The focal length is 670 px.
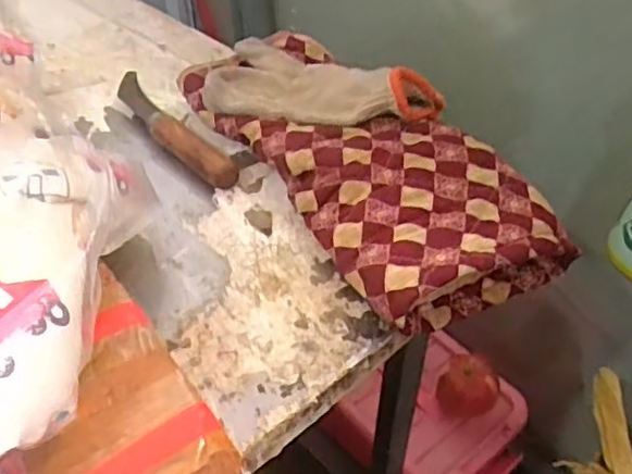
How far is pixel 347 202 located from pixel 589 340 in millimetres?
445

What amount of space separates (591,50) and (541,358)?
0.39m

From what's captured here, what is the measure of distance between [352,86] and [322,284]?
19.9 cm

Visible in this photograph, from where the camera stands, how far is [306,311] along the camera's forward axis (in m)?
0.44

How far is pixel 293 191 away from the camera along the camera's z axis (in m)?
0.51

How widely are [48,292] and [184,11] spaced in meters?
0.95

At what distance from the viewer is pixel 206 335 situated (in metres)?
0.43

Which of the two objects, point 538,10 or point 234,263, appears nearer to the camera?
point 234,263

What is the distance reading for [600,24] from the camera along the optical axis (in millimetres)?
645

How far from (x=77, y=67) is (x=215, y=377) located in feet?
1.34

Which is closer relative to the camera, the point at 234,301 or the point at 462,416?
the point at 234,301

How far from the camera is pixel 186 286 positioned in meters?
0.46

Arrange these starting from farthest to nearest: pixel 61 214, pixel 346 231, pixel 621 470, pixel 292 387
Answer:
pixel 621 470
pixel 346 231
pixel 292 387
pixel 61 214

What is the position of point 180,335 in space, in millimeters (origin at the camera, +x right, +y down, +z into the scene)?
(-87, 63, 431)

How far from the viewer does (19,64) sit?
1.897 feet

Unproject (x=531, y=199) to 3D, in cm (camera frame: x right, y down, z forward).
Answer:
(14.9, -2.6, 46.6)

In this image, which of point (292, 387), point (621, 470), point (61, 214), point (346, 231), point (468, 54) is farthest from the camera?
point (468, 54)

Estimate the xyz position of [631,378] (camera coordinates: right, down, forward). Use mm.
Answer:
(356, 160, 761)

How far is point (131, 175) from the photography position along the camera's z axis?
44.5cm

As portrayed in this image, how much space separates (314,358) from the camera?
41.3 centimetres

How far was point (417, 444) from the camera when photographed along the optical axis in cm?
80.1

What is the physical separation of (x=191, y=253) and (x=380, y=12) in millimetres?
491

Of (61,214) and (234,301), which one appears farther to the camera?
(234,301)
